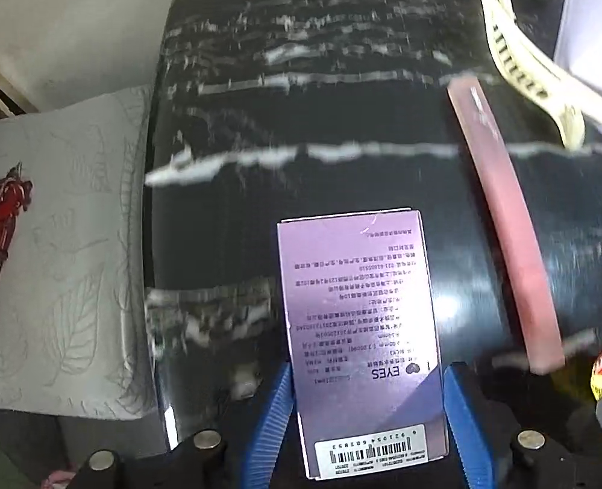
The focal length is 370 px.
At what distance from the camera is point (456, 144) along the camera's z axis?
149 millimetres

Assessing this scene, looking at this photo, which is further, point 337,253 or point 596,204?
point 596,204

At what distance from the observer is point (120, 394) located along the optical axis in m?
0.400

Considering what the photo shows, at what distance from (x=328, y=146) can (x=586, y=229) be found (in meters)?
0.128

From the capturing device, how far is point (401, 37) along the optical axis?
0.164 m

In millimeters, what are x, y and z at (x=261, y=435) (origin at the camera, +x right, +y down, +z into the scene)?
(-11, 45, 79)

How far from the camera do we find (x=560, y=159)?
0.147 meters

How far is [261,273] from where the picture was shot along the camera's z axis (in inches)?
5.45

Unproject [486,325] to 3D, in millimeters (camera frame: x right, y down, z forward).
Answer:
(73, 32, 130)

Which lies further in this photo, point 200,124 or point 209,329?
point 200,124

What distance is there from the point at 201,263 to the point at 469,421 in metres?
0.108

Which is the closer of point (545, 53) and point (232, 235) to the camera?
point (232, 235)

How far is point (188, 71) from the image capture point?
0.163m

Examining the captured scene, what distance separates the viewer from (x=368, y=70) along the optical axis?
159 millimetres

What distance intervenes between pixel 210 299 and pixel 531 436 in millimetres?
115

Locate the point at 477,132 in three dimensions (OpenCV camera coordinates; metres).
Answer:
(0.073, -0.049, 0.138)

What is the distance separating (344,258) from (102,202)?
45.0 centimetres

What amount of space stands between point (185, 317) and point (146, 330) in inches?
0.84

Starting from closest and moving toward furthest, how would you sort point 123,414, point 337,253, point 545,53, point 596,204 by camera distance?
point 337,253 < point 596,204 < point 545,53 < point 123,414

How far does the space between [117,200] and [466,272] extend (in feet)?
1.501

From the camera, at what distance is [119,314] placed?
0.424m

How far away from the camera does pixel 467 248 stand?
0.138 meters

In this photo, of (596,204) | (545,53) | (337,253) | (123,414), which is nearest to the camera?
(337,253)
